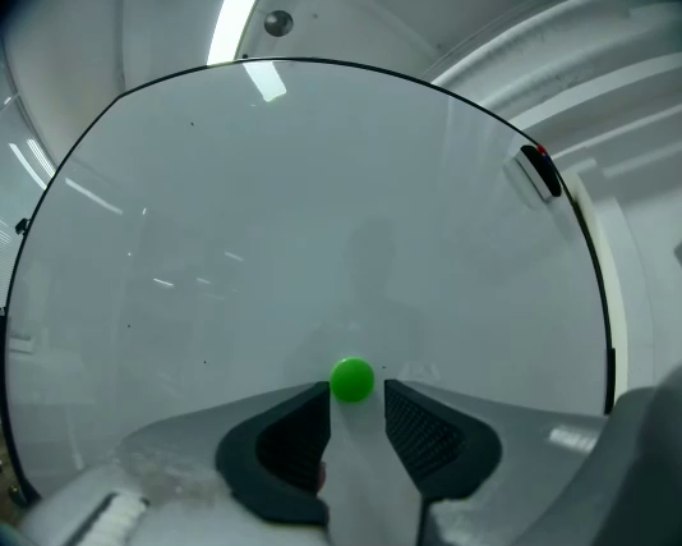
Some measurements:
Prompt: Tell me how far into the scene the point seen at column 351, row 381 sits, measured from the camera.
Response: 12.0cm

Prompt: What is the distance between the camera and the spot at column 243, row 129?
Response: 18.2cm

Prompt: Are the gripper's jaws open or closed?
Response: The gripper's jaws are open, with a gap between them.

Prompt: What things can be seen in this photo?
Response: A whiteboard with a dark frame, a green magnet, a black and white eraser, a ceiling light and the gripper's two jaws are in view.

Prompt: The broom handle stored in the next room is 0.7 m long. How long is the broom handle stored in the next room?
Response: The broom handle is 0.7 m long.

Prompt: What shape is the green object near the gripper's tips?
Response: Round, like a disc

